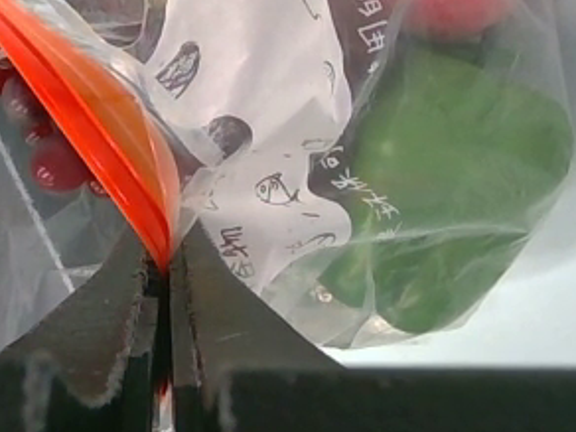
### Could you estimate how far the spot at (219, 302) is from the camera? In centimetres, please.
9.7 centimetres

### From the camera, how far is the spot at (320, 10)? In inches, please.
7.7 inches

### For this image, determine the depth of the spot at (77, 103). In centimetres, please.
11.7 centimetres

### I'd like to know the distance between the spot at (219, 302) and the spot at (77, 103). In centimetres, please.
4.2 centimetres

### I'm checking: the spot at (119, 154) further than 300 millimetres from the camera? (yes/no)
no

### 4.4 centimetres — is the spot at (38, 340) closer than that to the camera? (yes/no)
no

